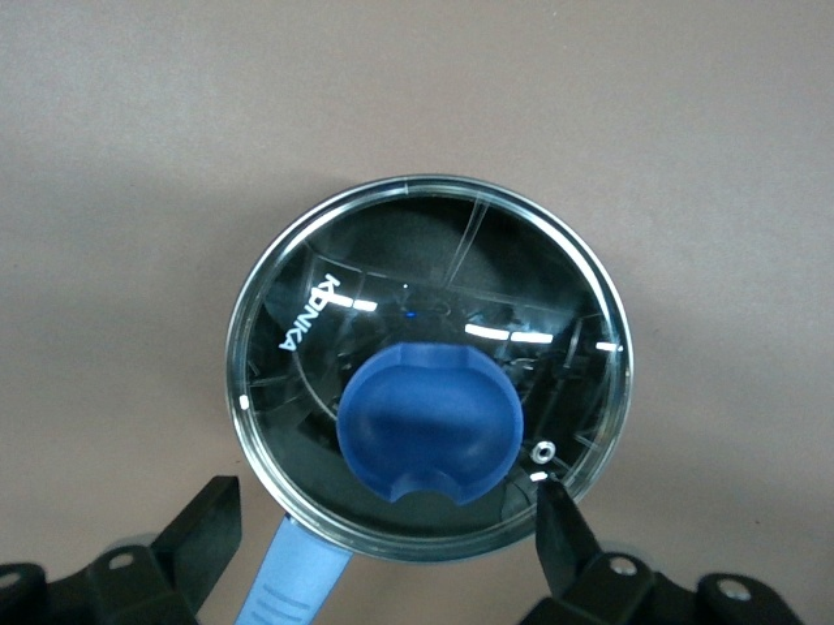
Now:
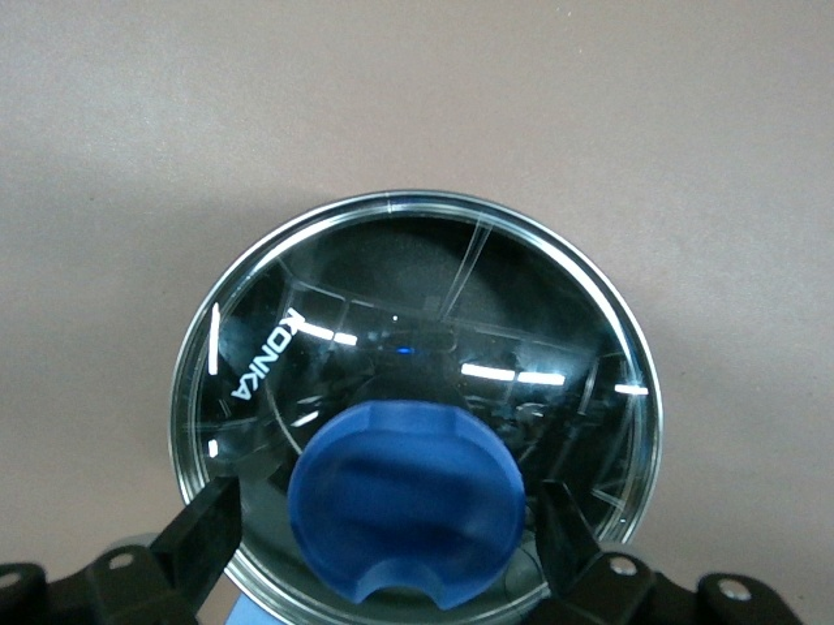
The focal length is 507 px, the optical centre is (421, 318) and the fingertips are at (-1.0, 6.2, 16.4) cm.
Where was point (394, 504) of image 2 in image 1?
[420, 424]
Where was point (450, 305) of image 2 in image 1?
[452, 274]
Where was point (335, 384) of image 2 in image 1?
[359, 341]
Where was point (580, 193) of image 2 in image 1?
[565, 173]
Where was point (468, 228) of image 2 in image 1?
[469, 206]
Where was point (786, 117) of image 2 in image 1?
[744, 103]
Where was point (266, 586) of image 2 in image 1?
[307, 508]
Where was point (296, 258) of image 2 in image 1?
[323, 235]
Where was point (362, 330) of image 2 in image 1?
[377, 297]
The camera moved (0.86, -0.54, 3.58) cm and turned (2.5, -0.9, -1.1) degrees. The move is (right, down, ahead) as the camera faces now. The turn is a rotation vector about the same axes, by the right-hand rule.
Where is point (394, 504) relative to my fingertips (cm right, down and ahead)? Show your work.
Same point in image 1: (420, 424)
Lens distortion: small
Corrected for the turn = (420, 424) rotated by (-2.5, 0.9, 1.1) degrees = (426, 447)
Parallax in y = 447 − 504 = -57 px
Pixels from centre = 447 − 318 = 129 px
Depth = (focal length × move down − pixels from centre × move ahead) ÷ parallax = (507 × (-0.54) − 129 × 3.58) ÷ (-57) = (-273.78 − 461.82) ÷ (-57) = -735.6 ÷ (-57) = 12.9 cm
Right of the camera = (x − centre x) × depth ÷ focal length = (394 − 421) × 12.9 ÷ 507 = -0.7 cm
Down from the camera = (y − centre y) × depth ÷ focal length = (504 − 318) × 12.9 ÷ 507 = 4.7 cm
From the fingertips = (right, down, depth) − fingertips = (-0.7, 4.7, 12.9) − (-1.0, 6.2, 16.4) = (0.3, -1.5, -3.5) cm
Would closing now pinch that exact spot? maybe
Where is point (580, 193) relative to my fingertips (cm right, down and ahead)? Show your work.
Same point in image 1: (565, 173)
Lens distortion: small
Corrected for the turn = (565, 173) rotated by (-2.5, 0.9, 1.1) degrees = (574, 199)
Parallax in x = 574 − 580 = -6 px, too small to triangulate
Depth by eye ≈ 24.6 cm
Right of the camera = (x − centre x) × depth ÷ focal length = (580 − 421) × 24.6 ÷ 507 = 7.7 cm
Down from the camera = (y − centre y) × depth ÷ focal length = (193 − 318) × 24.6 ÷ 507 = -6.1 cm
From the fingertips = (right, down, depth) − fingertips = (7.7, -6.1, 24.6) − (-1.0, 6.2, 16.4) = (8.7, -12.3, 8.2) cm
Would closing now pinch that exact spot? no
